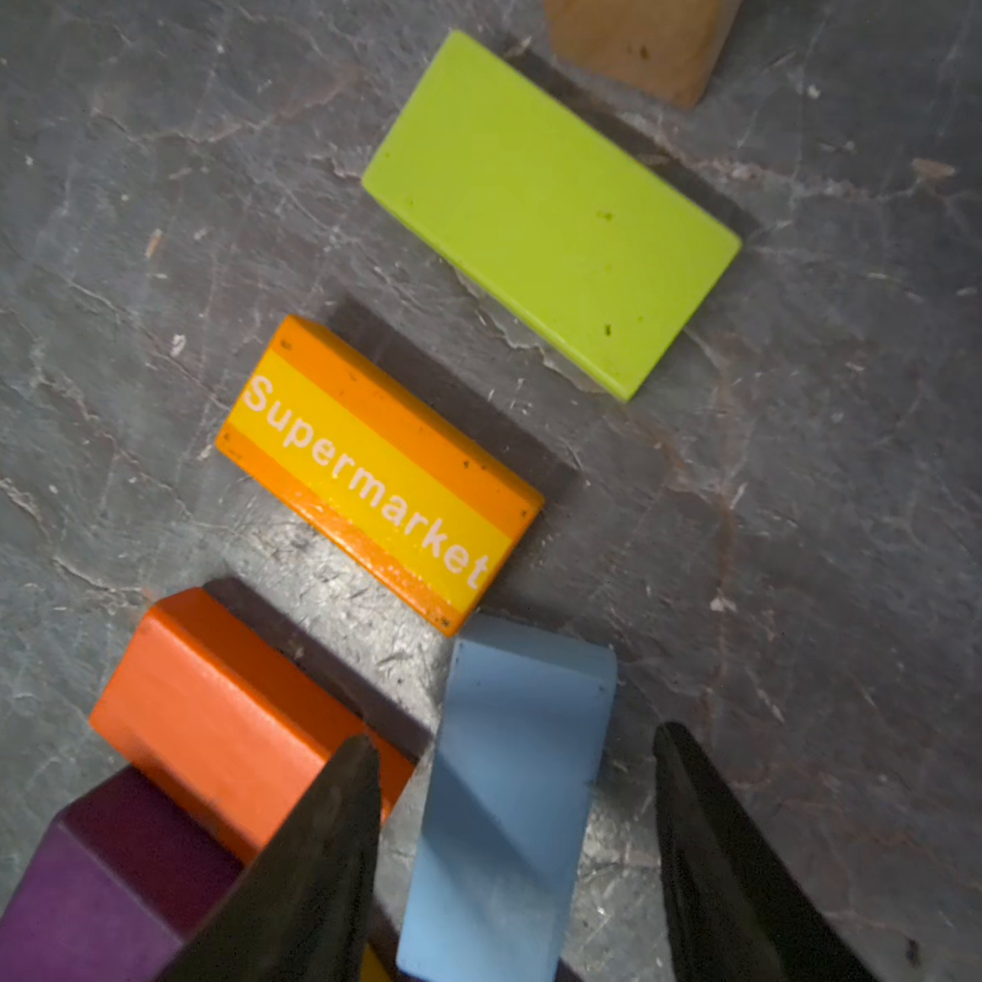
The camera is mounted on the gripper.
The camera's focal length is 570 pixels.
Give the depth of the purple prism located at (109, 891) relative to the camera.
=> 3.9in
Give the two-axis move, ignoring depth, that centers the gripper on the purple prism located at (109, 891).
=> 2.8in to the left and 0.7in down
